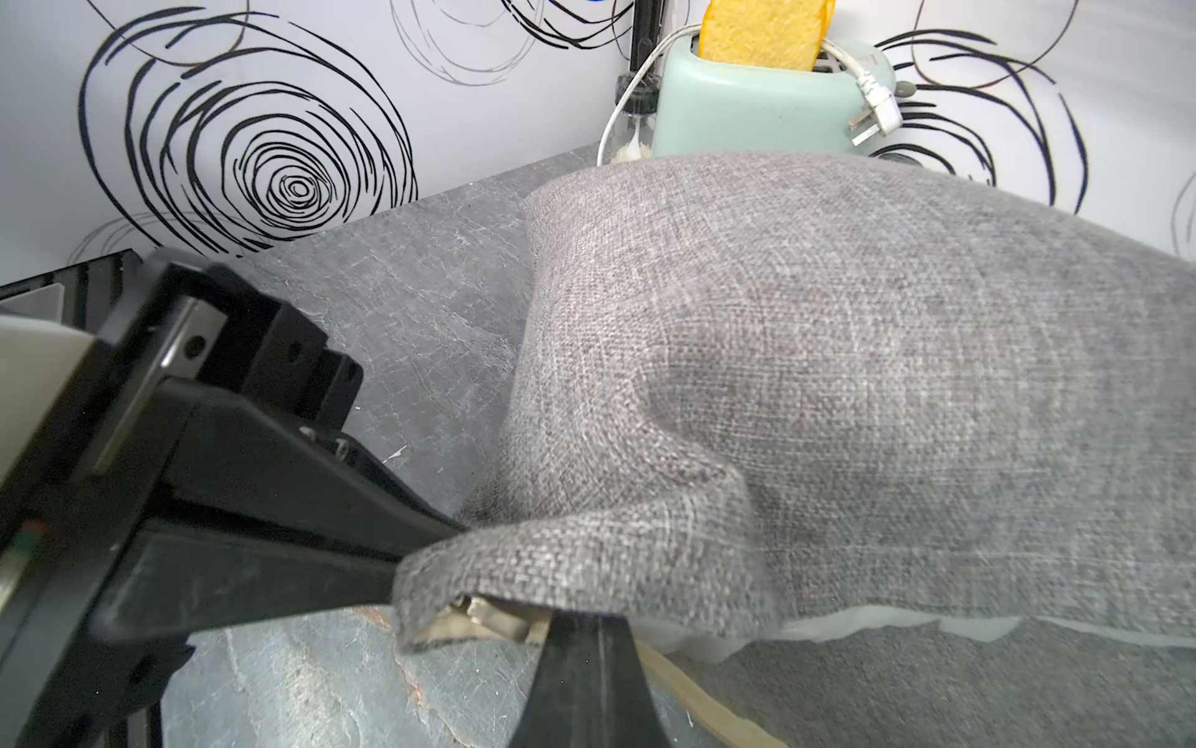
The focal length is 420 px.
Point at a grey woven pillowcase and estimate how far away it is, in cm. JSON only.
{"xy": [857, 375], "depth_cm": 11.5}
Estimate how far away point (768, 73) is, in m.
0.394
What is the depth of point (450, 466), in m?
0.324
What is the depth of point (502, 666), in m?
0.247
